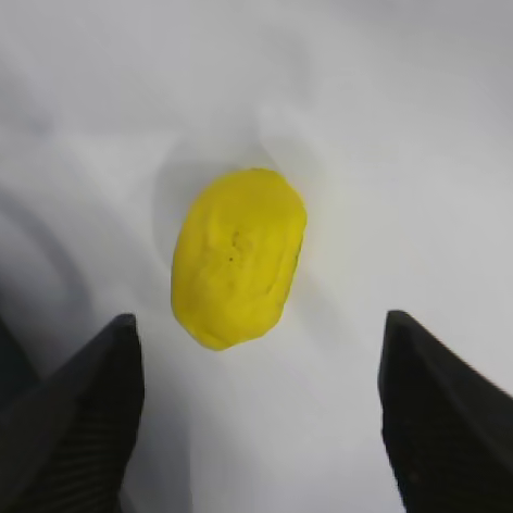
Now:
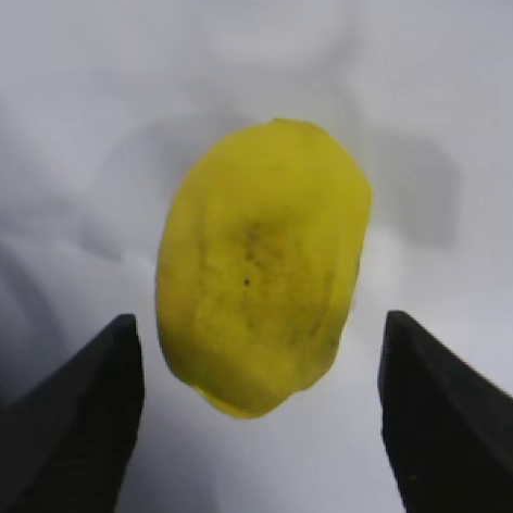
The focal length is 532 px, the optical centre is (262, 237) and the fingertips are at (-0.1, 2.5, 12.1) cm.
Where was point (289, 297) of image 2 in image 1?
[255, 269]
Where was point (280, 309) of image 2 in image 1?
[249, 276]
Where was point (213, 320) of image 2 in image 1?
[208, 280]
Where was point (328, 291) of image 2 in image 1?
[278, 269]
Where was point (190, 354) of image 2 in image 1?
[191, 302]
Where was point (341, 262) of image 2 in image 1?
[286, 252]
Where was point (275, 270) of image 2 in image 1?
[248, 253]
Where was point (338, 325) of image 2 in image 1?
[283, 292]
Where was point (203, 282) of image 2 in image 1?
[204, 257]
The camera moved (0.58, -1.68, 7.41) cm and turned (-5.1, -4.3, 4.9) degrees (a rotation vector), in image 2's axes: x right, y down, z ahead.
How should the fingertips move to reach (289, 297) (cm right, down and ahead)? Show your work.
In image 1: (255, 269)
Lens distortion: small
Corrected for the turn = (255, 269) rotated by (5.1, 4.3, -4.9) degrees = (296, 220)
Shift in y = 220 - 297 = -77 px
Pixels from centre = 220 - 237 = -17 px
Depth = (focal length * move down - pixels from centre * move ahead) / shift = (532 * (-1.68) - (-17) * 7.41) / (-77) = (-893.76 - (-125.97)) / (-77) = -767.79 / (-77) = 10.0 cm
Right of the camera = (x - centre x) * depth / focal length = (289 - 262) * 10.0 / 532 = 0.5 cm
Down from the camera = (y - centre y) * depth / focal length = (297 - 237) * 10.0 / 532 = 1.1 cm
Offset = (right, down, depth) - fingertips = (0.5, 1.1, 10.0) - (-0.1, 2.5, 12.1) = (0.6, -1.4, -2.1) cm
Between the fingers? no
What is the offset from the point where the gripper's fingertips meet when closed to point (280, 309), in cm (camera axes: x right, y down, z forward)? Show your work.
In image 1: (249, 276)
Lens distortion: small
Corrected for the turn = (249, 276) rotated by (5.1, 4.3, -4.9) degrees = (290, 228)
Shift in y = 228 - 309 = -81 px
Pixels from centre = 228 - 237 = -9 px
Depth = (focal length * move down - pixels from centre * move ahead) / shift = (532 * (-1.68) - (-9) * 7.41) / (-81) = (-893.76 - (-66.69)) / (-81) = -827.07 / (-81) = 10.2 cm
Right of the camera = (x - centre x) * depth / focal length = (280 - 262) * 10.2 / 532 = 0.3 cm
Down from the camera = (y - centre y) * depth / focal length = (309 - 237) * 10.2 / 532 = 1.4 cm
Offset = (right, down, depth) - fingertips = (0.3, 1.4, 10.2) - (-0.1, 2.5, 12.1) = (0.4, -1.1, -1.9) cm
Between the fingers? no
